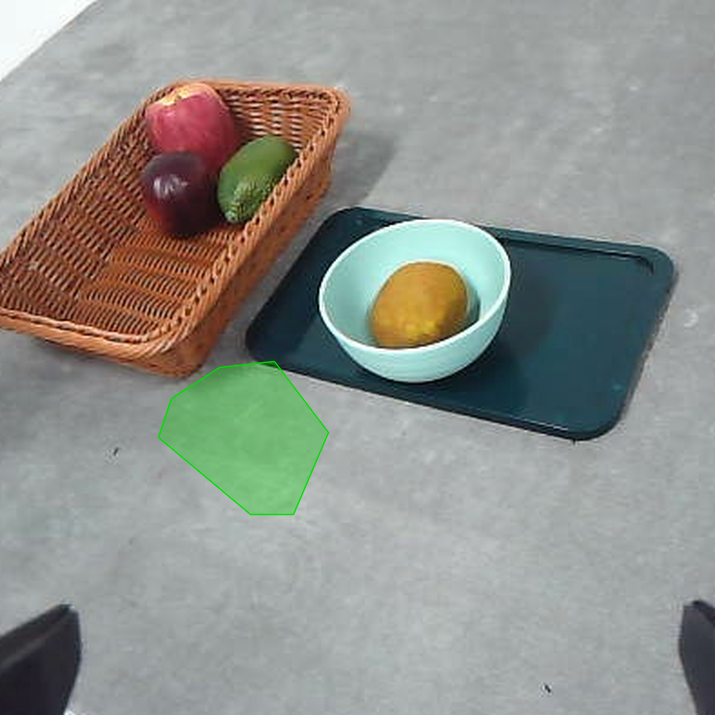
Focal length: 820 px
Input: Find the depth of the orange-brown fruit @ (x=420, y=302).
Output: About 51 cm
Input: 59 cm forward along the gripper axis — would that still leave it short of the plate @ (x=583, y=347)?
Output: Nope
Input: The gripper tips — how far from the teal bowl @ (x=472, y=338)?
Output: About 37 cm
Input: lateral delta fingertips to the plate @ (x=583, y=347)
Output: 13 cm right
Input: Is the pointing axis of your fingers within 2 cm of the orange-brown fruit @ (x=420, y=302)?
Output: Nope
